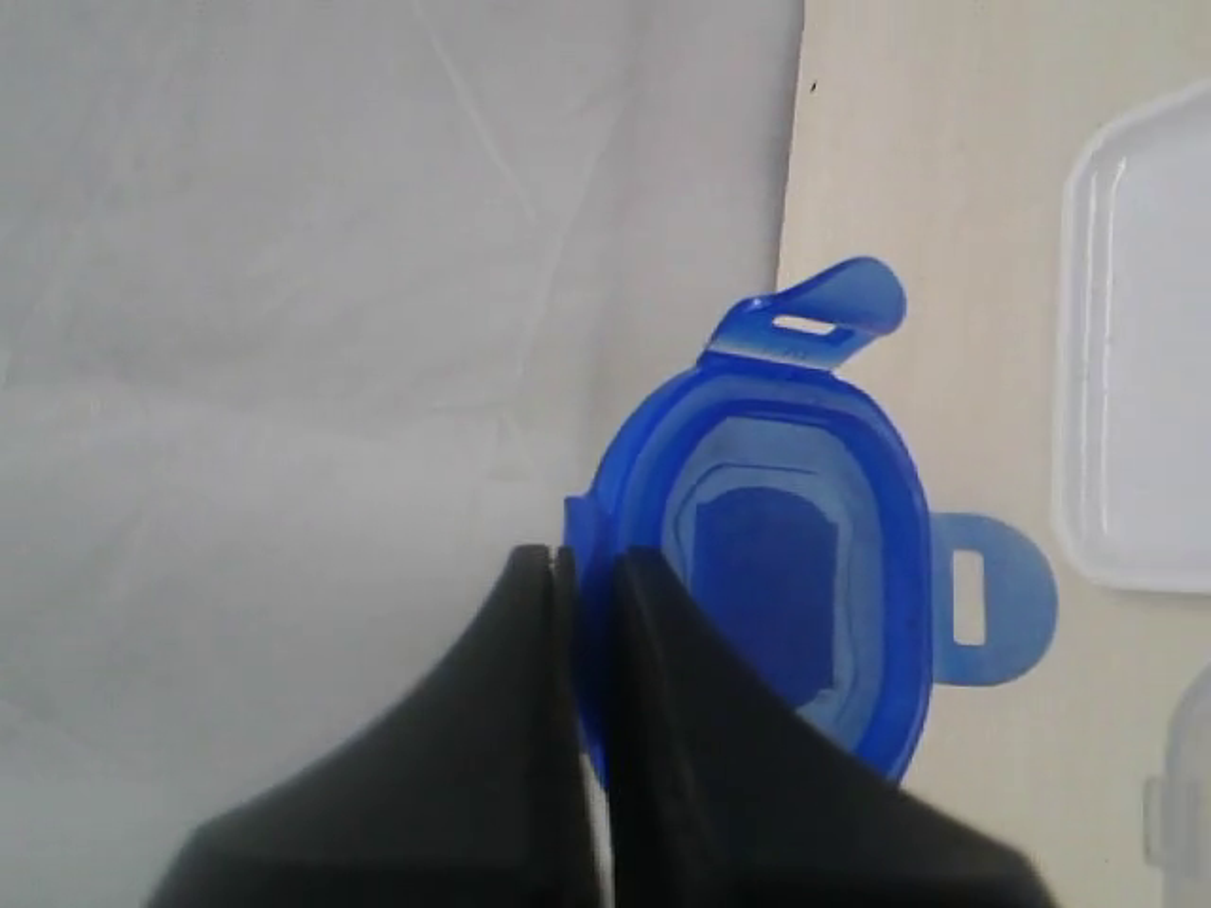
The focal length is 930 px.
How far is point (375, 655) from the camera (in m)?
0.528
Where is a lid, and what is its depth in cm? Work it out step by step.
Position in the image: (1132, 377)
Edges: (1131, 114), (1131, 587)
Span in the image = 587 - 114 = 473 px
Real span ≈ 19.4 cm
Distance = focal length · real span / span in the image = 930 · 19.4 / 473 = 38.1 cm
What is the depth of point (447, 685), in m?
0.083
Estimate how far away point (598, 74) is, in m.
0.613
